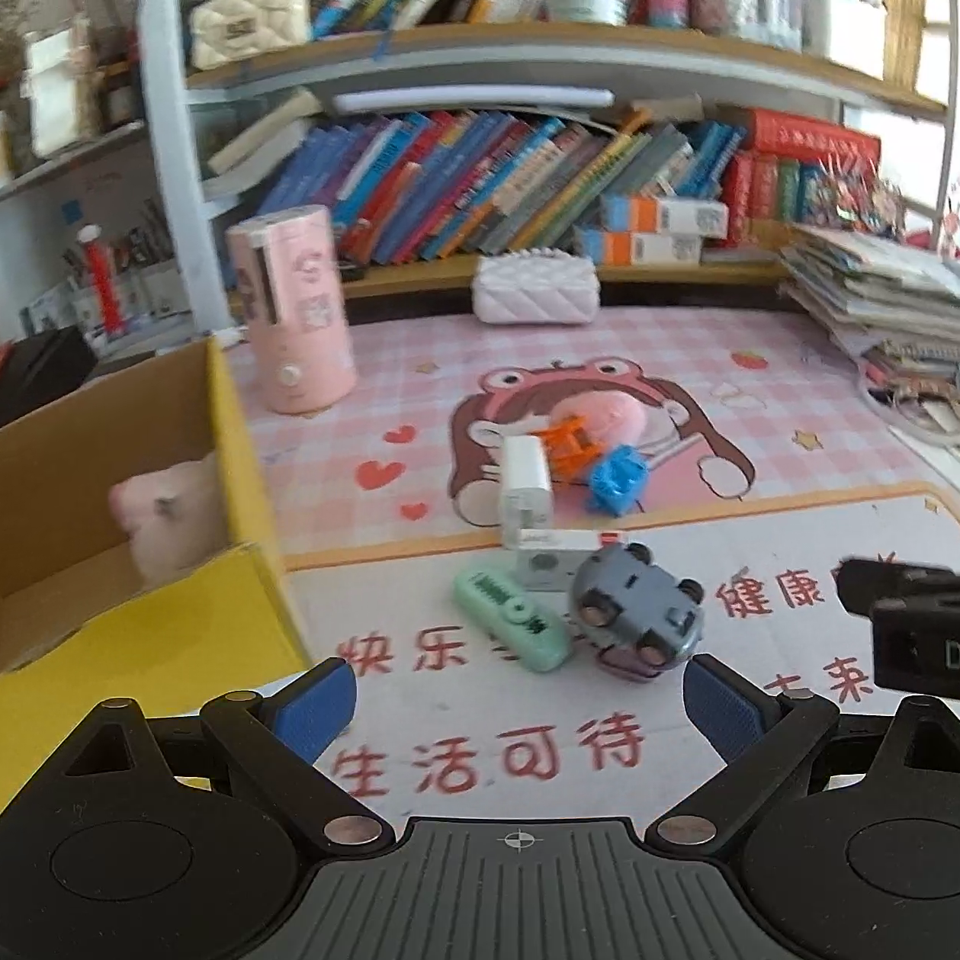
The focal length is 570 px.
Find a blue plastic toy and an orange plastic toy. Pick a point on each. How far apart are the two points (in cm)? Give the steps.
Blue plastic toy: at (620, 477), depth ≈ 31.6 cm
Orange plastic toy: at (570, 443), depth ≈ 32.5 cm
Difference across the image ≈ 3.4 cm
Depth difference = 32.5 - 31.6 = 0.9 cm
Straight-line distance = √(difference across the image² + depth difference²) = √(3.4² + 0.9²) = 3.5 cm
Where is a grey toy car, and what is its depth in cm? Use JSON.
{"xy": [635, 607], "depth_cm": 23.3}
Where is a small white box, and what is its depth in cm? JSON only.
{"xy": [559, 561], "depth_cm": 28.3}
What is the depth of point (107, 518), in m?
0.314
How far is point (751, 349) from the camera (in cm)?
52.7
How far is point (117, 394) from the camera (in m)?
0.277
